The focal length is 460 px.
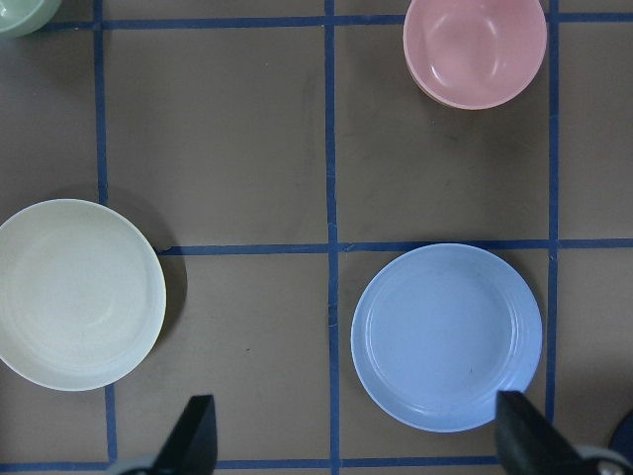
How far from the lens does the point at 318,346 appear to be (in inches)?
19.74

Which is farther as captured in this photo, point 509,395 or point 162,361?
point 162,361

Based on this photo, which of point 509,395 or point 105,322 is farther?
point 105,322

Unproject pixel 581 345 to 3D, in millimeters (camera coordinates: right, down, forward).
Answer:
(285, 123, 502)

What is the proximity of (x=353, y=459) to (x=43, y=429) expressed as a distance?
347mm

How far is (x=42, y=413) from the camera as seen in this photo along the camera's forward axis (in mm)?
504

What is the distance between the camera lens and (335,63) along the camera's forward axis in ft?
1.596

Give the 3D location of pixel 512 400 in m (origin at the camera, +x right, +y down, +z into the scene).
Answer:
(0.058, 0.050, 0.138)

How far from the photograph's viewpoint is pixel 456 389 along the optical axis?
500mm

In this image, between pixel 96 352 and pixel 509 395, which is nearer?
pixel 509 395

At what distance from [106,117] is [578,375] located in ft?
1.923

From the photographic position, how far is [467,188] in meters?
0.493

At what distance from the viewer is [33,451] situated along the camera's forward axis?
0.506 metres

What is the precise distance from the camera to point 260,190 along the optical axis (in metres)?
0.493

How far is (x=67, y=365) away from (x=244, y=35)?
40.2cm

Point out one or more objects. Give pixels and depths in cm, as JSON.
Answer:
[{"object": "light blue plate", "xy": [447, 335], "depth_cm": 49.8}, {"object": "cream-white plate", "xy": [79, 293], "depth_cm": 49.2}]

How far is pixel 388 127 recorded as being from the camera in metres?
0.490

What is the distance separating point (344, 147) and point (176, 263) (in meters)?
0.221
